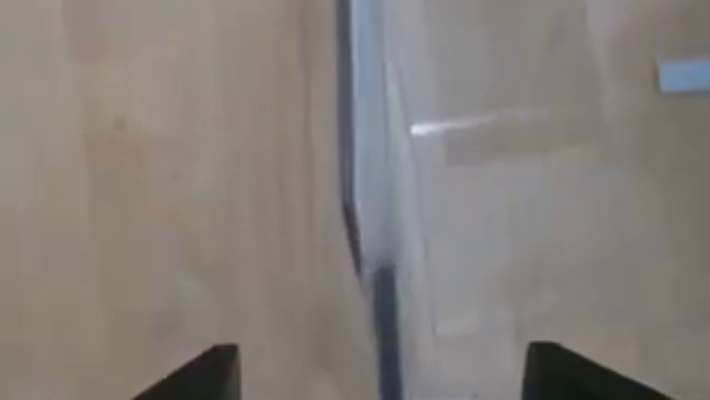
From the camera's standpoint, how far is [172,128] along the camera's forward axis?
0.599 feet

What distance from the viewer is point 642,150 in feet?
0.688

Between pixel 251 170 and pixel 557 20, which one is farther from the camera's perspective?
pixel 557 20

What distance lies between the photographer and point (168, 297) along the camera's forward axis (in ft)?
0.583

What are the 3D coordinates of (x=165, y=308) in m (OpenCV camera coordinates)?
(-0.048, 0.028, 0.177)

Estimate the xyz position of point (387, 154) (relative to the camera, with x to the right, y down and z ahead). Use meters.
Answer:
(0.008, -0.012, 0.194)

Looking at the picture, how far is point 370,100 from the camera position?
0.637 ft

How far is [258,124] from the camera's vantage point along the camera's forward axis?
18.7 cm

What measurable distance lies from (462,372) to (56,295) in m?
0.108

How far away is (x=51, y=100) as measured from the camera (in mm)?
177

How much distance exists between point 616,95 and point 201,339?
0.441ft

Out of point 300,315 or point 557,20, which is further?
point 557,20

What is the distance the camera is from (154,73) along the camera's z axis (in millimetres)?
183

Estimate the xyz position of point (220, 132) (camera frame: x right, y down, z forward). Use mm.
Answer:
(-35, -17, 185)

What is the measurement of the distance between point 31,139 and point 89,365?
5.8cm

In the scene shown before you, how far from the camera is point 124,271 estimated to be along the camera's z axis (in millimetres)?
176

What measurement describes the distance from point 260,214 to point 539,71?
0.088 metres

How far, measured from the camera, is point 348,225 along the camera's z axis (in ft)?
0.621

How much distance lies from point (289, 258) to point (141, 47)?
2.61 inches

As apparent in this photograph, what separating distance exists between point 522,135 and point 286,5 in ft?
0.240
